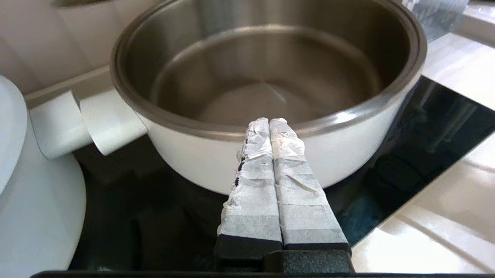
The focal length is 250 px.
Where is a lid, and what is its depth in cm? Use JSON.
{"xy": [12, 104], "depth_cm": 22.3}
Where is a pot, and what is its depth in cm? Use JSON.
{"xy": [224, 62], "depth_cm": 37.6}
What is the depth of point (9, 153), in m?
0.188
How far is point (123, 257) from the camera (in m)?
0.236
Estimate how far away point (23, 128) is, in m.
0.205
